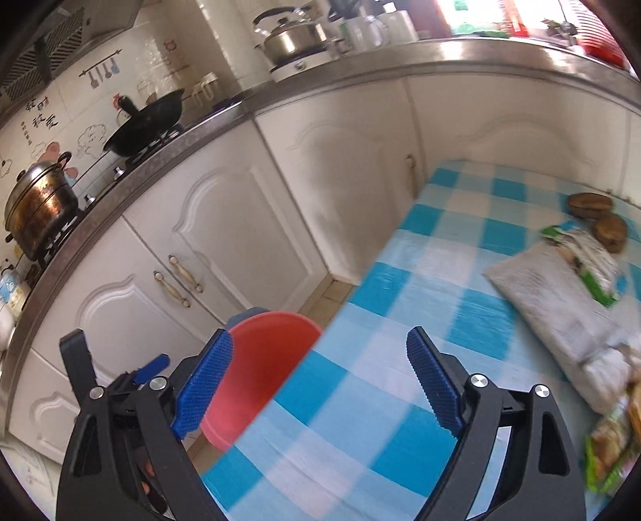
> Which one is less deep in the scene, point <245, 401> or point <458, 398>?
point <458, 398>
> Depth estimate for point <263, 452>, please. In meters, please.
0.151 m
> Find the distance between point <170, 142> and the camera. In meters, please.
0.405 m
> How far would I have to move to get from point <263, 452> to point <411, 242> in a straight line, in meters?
0.252 m
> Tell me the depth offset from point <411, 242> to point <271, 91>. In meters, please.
0.180 m
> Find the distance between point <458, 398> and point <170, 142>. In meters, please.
0.586 m
